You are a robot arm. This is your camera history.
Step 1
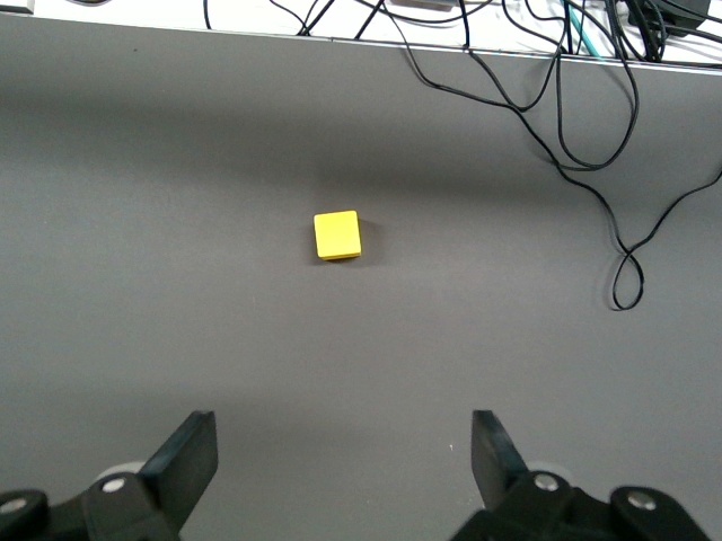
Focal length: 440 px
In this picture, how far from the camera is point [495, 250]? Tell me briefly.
Close to 55.7 cm.
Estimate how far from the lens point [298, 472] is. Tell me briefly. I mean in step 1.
Around 54.3 cm.
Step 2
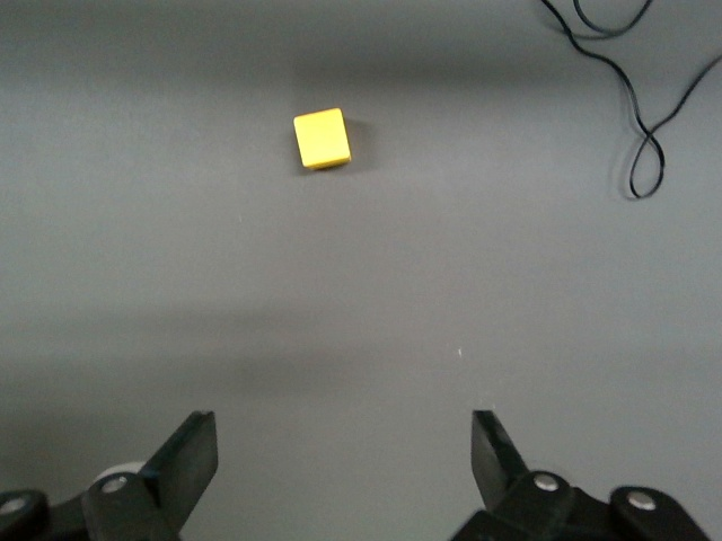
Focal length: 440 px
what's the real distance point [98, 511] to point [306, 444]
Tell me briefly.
Somewhere around 49.2 cm.
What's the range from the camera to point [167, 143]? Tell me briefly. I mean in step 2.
Estimated at 50.0 cm.
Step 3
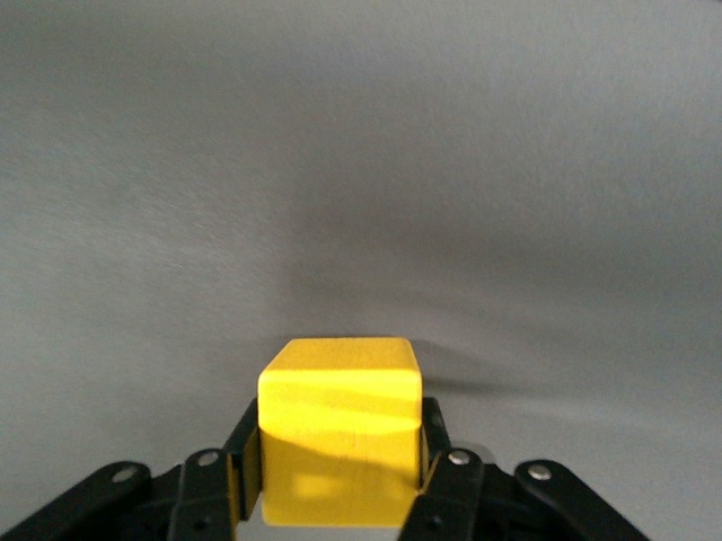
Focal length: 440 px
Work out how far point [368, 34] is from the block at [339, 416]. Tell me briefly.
Close to 15.8 cm.
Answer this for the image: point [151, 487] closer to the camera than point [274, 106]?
Yes
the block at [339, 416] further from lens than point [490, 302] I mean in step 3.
No
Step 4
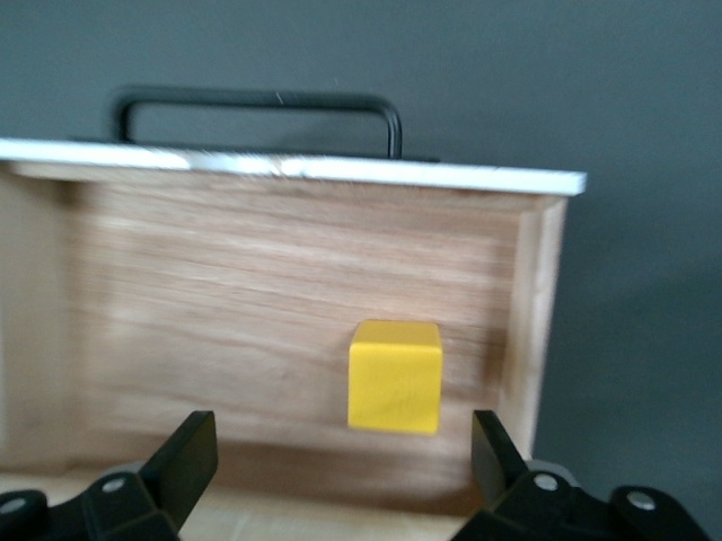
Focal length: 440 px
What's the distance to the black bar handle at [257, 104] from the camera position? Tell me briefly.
About 23.1 cm.
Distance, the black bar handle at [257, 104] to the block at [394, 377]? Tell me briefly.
I get 16.0 cm.
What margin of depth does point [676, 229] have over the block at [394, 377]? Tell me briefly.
Looks like 13.2 cm.
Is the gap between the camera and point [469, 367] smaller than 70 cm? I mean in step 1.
Yes
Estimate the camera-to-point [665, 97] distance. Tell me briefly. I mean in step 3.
I'd estimate 18.7 cm.
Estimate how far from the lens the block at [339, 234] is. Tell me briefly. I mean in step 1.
The depth is 50.8 cm.
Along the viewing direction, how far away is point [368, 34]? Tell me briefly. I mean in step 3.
Its depth is about 18.8 cm.
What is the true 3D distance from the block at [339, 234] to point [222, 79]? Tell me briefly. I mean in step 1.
roughly 26.7 cm
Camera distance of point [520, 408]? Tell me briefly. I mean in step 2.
About 55.0 cm from the camera.
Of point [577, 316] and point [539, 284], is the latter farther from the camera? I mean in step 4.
No
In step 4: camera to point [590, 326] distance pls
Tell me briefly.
37.5 cm.
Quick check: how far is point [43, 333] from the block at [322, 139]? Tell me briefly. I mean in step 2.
That's roughly 42.3 cm.
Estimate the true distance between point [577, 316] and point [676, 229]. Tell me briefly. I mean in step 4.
Somewhere around 10.4 cm.
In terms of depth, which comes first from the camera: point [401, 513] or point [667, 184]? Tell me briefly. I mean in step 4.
Pretty sure it's point [401, 513].
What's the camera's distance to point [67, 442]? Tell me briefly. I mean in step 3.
Somewhere near 19.7 cm.
